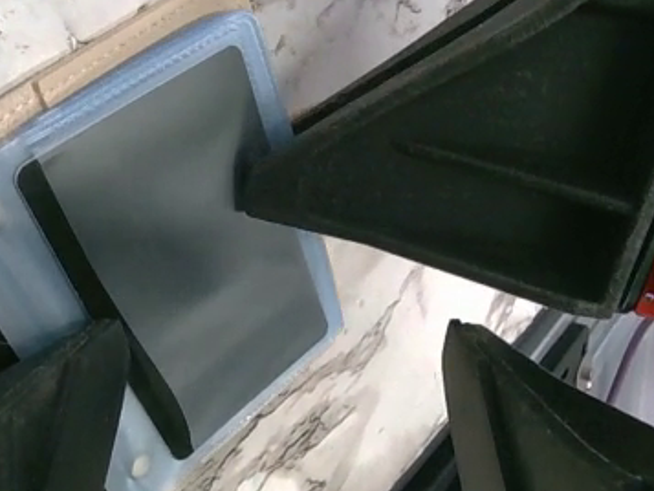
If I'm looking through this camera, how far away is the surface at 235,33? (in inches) 6.2 inches from the camera.
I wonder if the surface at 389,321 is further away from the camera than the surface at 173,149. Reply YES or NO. YES.
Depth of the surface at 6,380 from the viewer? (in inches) Approximately 4.2 inches.
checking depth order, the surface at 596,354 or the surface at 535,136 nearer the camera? Should be the surface at 535,136.
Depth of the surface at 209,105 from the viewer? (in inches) Somewhere near 6.1 inches.
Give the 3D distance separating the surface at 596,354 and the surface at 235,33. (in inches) 16.2 inches or so.
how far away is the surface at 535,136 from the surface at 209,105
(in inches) ~2.7 inches
